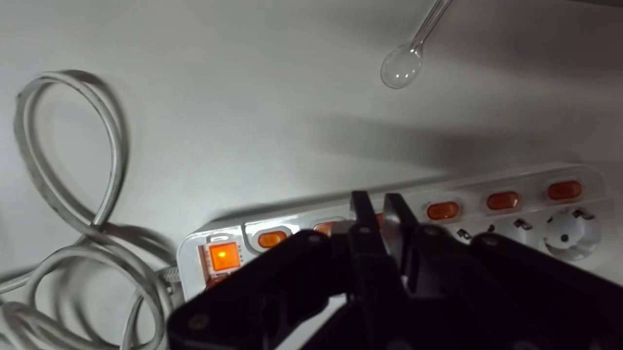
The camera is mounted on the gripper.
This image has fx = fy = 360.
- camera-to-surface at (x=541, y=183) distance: 24.9cm
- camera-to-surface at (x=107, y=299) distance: 31.9cm
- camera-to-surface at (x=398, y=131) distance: 28.9cm
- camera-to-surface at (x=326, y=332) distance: 8.5cm
